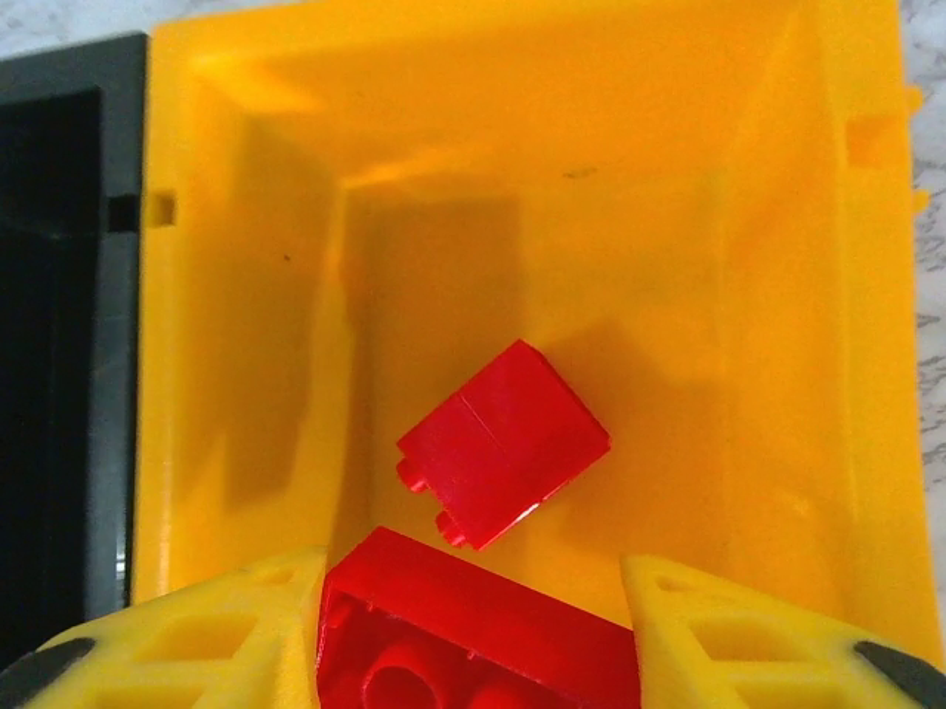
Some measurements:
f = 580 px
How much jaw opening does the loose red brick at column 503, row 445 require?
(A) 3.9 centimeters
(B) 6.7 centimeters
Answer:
(A) 3.9 centimeters
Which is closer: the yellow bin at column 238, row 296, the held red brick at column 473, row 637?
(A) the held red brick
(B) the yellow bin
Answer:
(A) the held red brick
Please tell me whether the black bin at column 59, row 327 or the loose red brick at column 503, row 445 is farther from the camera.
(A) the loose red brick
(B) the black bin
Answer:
(B) the black bin
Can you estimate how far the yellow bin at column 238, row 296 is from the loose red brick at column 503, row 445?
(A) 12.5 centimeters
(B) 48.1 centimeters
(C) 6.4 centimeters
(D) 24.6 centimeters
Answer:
(C) 6.4 centimeters
